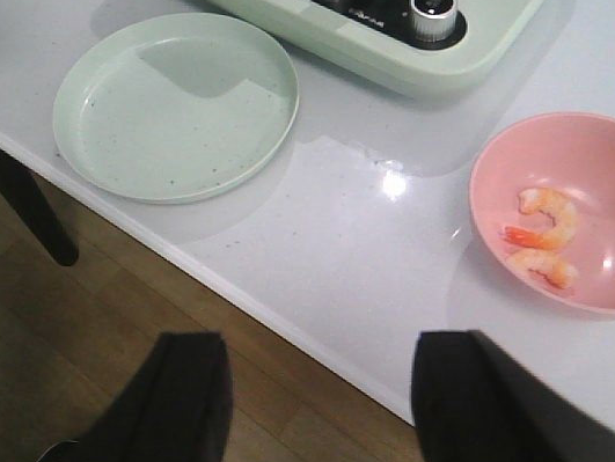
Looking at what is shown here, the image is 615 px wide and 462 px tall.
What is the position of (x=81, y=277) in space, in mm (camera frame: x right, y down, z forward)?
(-506, 103, 1286)

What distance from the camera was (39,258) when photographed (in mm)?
1319

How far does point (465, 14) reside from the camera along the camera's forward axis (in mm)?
404

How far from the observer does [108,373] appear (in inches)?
46.21

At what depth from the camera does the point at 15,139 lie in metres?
0.447

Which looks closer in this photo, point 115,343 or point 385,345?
point 385,345

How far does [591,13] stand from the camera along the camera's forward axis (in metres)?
0.484

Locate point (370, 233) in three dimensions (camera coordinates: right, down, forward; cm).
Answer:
(4.3, 0.2, 38.9)

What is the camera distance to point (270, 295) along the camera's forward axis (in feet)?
1.211

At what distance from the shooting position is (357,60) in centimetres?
40.8

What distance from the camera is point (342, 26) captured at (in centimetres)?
40.4

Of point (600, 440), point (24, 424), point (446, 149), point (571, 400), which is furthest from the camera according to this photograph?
point (24, 424)

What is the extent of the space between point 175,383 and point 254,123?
356 millimetres

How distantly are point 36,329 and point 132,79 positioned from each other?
94.9 cm

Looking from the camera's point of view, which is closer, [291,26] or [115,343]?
[291,26]

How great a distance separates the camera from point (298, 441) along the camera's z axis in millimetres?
1059

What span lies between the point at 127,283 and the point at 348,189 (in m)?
0.972

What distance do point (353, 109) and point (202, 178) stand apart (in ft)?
0.425

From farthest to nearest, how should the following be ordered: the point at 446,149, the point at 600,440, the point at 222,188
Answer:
the point at 446,149 > the point at 222,188 > the point at 600,440

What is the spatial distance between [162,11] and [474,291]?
0.365m

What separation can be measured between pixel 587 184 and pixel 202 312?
96.2 cm

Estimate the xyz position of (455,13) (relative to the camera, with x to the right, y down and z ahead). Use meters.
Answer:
(0.100, -0.147, 0.383)
